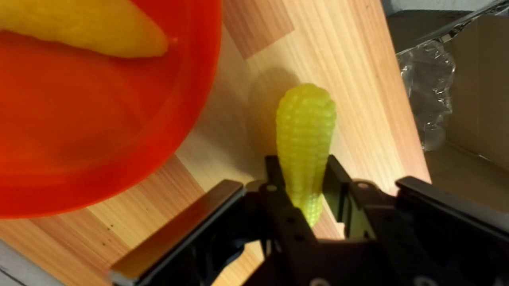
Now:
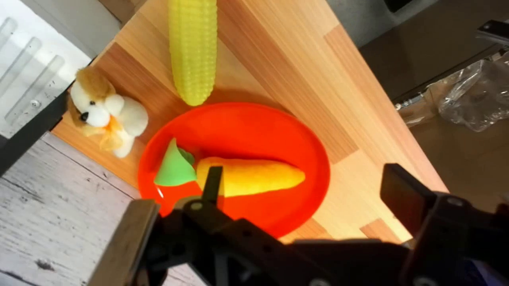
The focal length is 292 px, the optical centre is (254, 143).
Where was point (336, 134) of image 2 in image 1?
out of view
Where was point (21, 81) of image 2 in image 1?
out of view
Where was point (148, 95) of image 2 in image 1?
out of view
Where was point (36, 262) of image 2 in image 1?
out of view
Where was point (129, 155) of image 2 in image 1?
out of view
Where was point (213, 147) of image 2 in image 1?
out of view
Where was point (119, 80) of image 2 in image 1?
out of view
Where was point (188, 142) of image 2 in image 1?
out of view
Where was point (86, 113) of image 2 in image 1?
out of view
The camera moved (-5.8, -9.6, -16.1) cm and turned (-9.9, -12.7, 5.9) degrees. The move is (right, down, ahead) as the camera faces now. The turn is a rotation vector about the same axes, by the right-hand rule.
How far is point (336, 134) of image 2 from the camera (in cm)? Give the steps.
Match in image 1: out of view, so can't triangulate
Estimated depth ≈ 27.6 cm
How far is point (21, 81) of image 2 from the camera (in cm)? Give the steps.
Match in image 1: out of view, so can't triangulate
Estimated depth ≈ 23.6 cm
